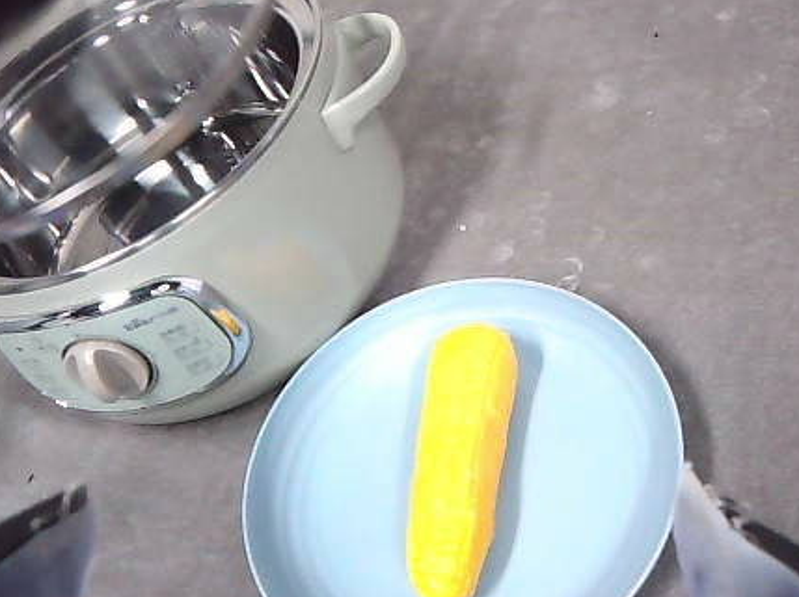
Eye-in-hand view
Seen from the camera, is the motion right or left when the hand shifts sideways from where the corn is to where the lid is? left
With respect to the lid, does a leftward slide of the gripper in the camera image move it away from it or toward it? toward it
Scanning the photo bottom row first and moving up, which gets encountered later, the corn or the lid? the lid
